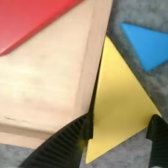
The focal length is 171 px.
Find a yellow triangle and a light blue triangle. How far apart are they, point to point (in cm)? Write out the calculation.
Yellow triangle: at (119, 95), depth ≈ 11.6 cm
Light blue triangle: at (154, 43), depth ≈ 10.6 cm
Difference across the image ≈ 3.8 cm
Depth difference = 11.6 − 10.6 = 1.0 cm
Distance = √(difference across the image² + depth difference²) = √(3.8² + 1.0²) = 3.9 cm
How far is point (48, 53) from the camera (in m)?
0.113
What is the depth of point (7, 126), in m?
0.127
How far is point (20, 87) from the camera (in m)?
0.119
